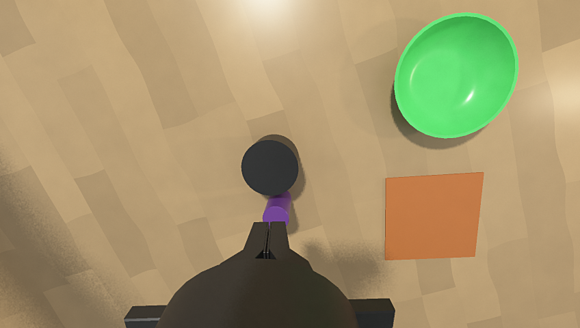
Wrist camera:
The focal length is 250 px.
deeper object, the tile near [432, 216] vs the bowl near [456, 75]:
the tile
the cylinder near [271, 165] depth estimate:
24.6 cm
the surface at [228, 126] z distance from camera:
28.5 cm
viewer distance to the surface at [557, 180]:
28.2 cm
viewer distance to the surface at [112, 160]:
30.2 cm
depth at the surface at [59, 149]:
30.2 cm
